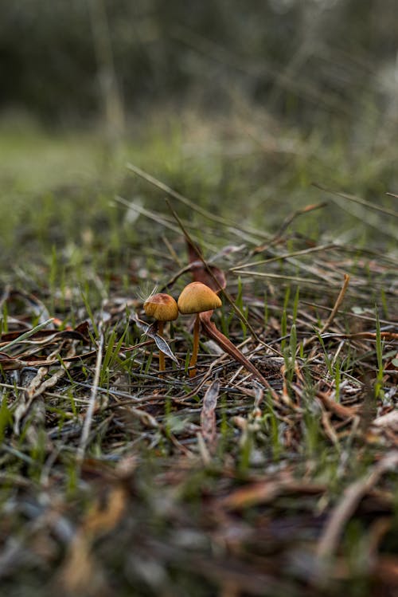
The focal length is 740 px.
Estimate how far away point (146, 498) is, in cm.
31.0
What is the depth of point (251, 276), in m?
0.53
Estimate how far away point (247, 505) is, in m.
0.31
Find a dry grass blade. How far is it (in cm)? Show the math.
Location: (92, 398)
Opposite edges: (79, 461), (102, 321)
Size in the image = √((102 - 79)² + (461 - 321)²) = 142 px
Physical size ≈ 6.8 cm
Distance from the camera = focal length × physical size / size in the image = 740 × 6.8 / 142 = 35.4 cm
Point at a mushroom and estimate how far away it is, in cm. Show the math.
Location: (197, 305)
Opposite edges: (192, 376), (199, 282)
Size in the image = √((199 - 192)² + (376 - 282)²) = 94 px
Physical size ≈ 5.0 cm
Distance from the camera = focal length × physical size / size in the image = 740 × 5.0 / 94 = 39.4 cm
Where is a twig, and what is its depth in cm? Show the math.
Location: (332, 312)
Opposite edges: (306, 347), (349, 276)
Size in the image = √((349 - 306)² + (347 - 276)²) = 83 px
Physical size ≈ 4.9 cm
Distance from the camera = focal length × physical size / size in the image = 740 × 4.9 / 83 = 43.7 cm
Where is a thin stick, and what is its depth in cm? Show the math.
Location: (213, 276)
Opposite edges: (165, 201), (263, 344)
Size in the image = √((263 - 165)² + (344 - 201)²) = 173 px
Physical size ≈ 10.0 cm
Distance from the camera = focal length × physical size / size in the image = 740 × 10.0 / 173 = 42.8 cm
